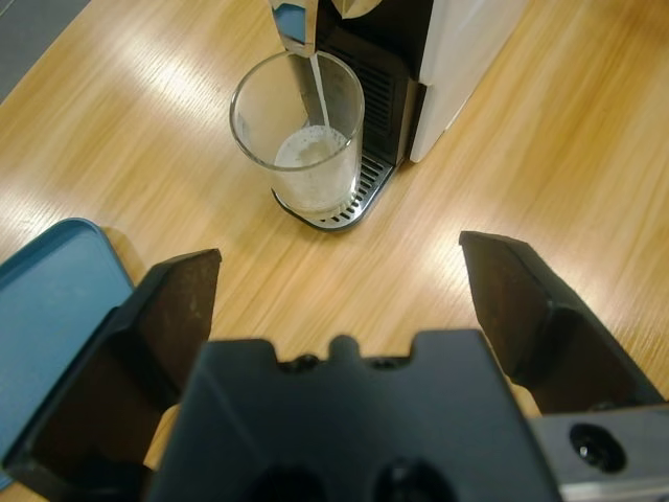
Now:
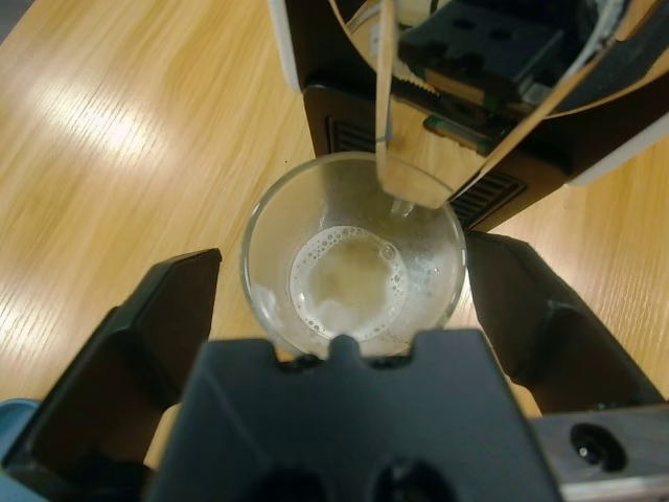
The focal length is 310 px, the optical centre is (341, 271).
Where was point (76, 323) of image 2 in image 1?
[127, 180]
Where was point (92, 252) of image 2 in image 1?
[146, 135]
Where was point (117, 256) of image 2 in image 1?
[162, 140]
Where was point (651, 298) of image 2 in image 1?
[562, 238]
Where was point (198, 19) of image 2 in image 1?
out of view
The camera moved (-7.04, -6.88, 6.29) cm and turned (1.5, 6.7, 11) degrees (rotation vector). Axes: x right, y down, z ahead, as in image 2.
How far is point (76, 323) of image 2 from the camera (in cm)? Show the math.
Same point in image 1: (127, 180)
Lens distortion: small
Without the rotation = (127, 180) rotated by (-1.5, -6.7, -11) degrees = (56, 230)
Parallax in y = 230 − 323 = -93 px
Pixels from centre = 230 − 271 = -41 px
Depth = (focal length × move down − pixels from centre × move ahead) / parallax = (310 × (-6.88) − (-41) × 6.29) / (-93) = (-2132.8 − (-257.89)) / (-93) = -1874.91 / (-93) = 20.2 cm
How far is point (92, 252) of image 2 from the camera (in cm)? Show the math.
Same point in image 1: (146, 135)
Lens distortion: small
Without the rotation = (146, 135) rotated by (-1.5, -6.7, -11) degrees = (69, 179)
Parallax in y = 179 − 252 = -73 px
Pixels from centre = 179 − 271 = -92 px
Depth = (focal length × move down − pixels from centre × move ahead) / parallax = (310 × (-6.88) − (-92) × 6.29) / (-73) = (-2132.8 − (-578.68)) / (-73) = -1554.12 / (-73) = 21.3 cm
